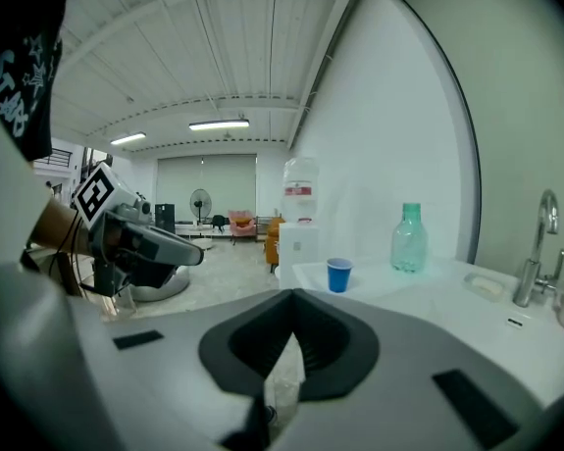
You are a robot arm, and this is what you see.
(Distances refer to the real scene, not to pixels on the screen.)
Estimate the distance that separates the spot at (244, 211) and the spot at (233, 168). Roughly 4.4 ft.
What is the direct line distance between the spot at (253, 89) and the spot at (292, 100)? Roughly 2.4 ft.
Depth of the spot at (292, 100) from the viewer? Roughly 7.1 ft.
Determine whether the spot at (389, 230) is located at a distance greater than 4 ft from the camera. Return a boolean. False
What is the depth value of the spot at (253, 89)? Roughly 6.3 ft.
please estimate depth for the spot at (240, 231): Roughly 12.1 ft.
